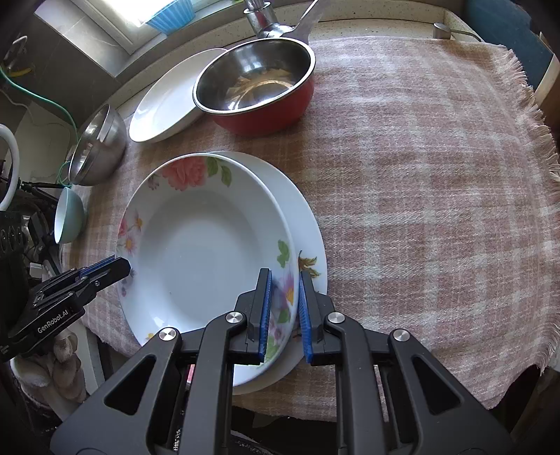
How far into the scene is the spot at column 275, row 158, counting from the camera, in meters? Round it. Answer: 0.19 m
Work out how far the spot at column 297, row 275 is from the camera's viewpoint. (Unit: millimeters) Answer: 114 mm
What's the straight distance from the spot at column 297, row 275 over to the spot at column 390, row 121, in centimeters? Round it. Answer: 16 cm
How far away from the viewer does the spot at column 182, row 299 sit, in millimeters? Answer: 167 mm
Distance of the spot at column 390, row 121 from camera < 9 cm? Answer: no
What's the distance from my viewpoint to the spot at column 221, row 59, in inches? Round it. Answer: 7 in
